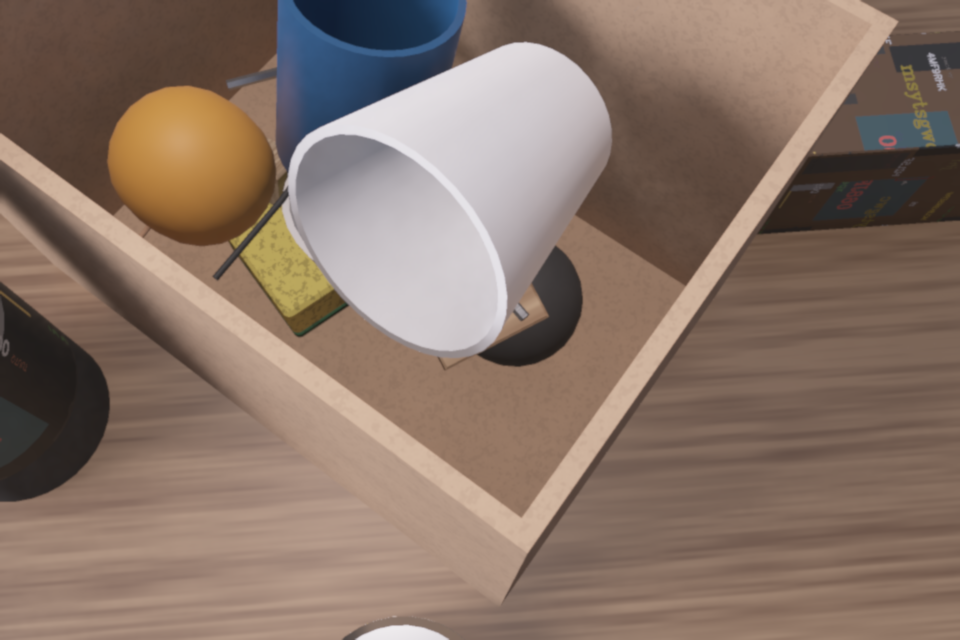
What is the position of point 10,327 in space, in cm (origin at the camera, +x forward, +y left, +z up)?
(35.6, 18.9, -0.3)

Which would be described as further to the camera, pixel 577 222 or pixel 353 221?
pixel 577 222

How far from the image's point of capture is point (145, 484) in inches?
17.29

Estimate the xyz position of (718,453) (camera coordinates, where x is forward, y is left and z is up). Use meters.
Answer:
(0.448, -0.121, -0.068)

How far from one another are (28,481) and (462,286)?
0.810 feet

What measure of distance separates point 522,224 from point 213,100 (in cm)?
19.2

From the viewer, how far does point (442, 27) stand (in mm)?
347

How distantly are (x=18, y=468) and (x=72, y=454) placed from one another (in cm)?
3.0

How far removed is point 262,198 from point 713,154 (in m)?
0.198

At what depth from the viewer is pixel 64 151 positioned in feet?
1.410

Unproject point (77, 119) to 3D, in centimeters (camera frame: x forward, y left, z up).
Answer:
(42.5, 19.4, 9.7)

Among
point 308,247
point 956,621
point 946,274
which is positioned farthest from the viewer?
point 946,274

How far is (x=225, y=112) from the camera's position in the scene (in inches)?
15.00

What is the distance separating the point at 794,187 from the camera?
444 mm

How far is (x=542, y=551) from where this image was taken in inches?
16.90

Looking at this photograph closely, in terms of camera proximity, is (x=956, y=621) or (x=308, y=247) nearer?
(x=308, y=247)

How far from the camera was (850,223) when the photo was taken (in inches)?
19.24

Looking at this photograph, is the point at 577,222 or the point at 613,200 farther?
the point at 577,222

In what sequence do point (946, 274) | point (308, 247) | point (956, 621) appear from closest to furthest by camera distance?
point (308, 247) → point (956, 621) → point (946, 274)

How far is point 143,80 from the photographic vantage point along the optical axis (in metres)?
0.447

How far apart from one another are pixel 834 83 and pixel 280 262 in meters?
0.277

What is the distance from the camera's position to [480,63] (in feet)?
0.947

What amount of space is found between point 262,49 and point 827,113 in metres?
0.357
